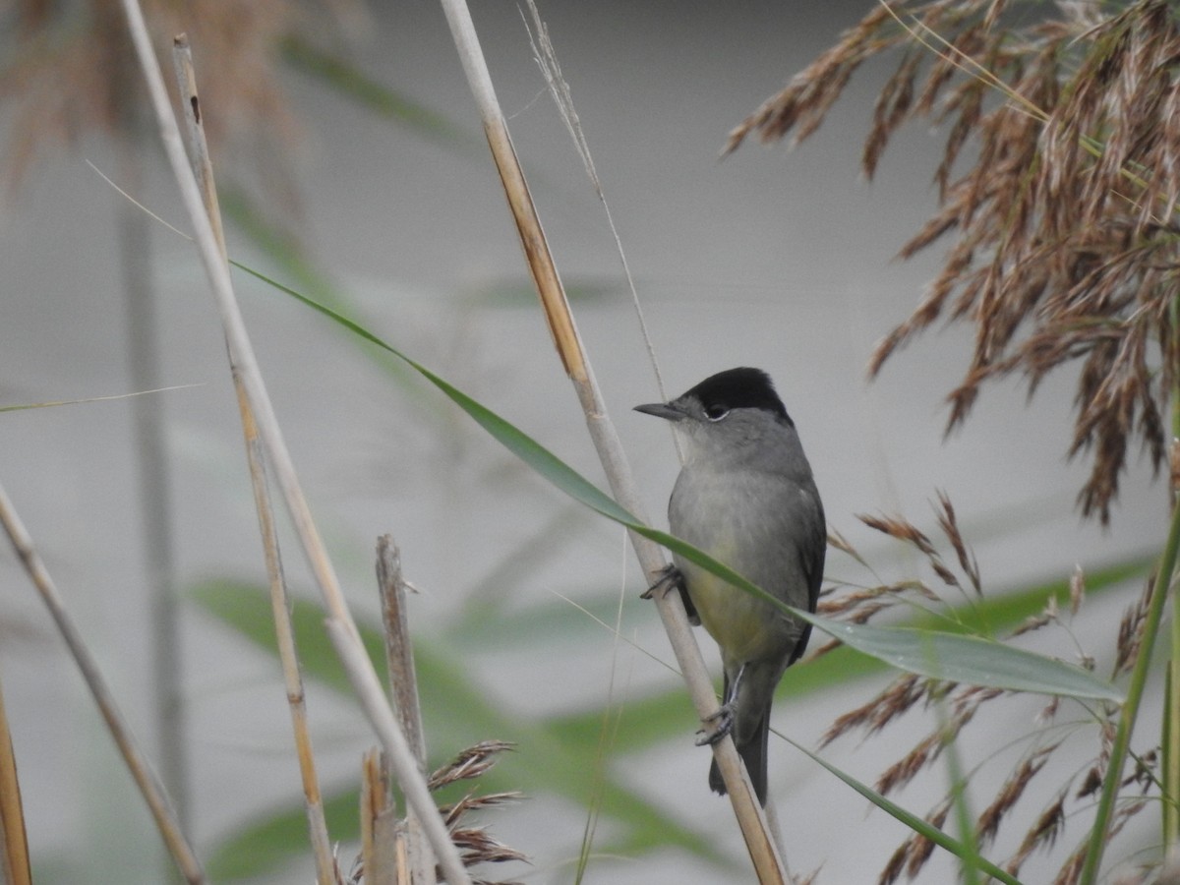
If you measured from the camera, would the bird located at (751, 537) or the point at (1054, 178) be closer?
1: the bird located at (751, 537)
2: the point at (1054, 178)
2
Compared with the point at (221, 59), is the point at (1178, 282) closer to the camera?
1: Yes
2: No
1
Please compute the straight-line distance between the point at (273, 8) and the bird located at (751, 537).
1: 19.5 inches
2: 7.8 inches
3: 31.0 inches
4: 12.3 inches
2
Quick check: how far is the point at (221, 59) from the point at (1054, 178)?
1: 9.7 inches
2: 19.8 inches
1
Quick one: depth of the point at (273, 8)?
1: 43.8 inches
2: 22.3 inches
2
